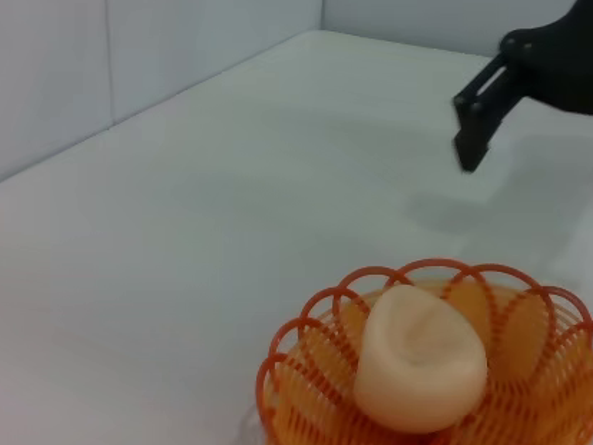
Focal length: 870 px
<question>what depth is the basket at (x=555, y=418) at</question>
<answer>34.4 centimeters, roughly.</answer>
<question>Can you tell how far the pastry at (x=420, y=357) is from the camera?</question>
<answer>Close to 34.6 centimeters.</answer>
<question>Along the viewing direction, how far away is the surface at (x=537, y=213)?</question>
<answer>Estimated at 55.8 centimeters.</answer>
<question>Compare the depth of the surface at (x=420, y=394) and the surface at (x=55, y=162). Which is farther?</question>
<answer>The surface at (x=55, y=162) is further.</answer>
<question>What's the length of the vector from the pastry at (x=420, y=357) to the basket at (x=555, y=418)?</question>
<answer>Looks like 5.8 centimeters.</answer>
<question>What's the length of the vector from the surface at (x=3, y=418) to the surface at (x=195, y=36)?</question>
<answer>About 44.8 centimeters.</answer>
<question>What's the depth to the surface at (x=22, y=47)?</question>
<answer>Around 56.1 centimeters.</answer>
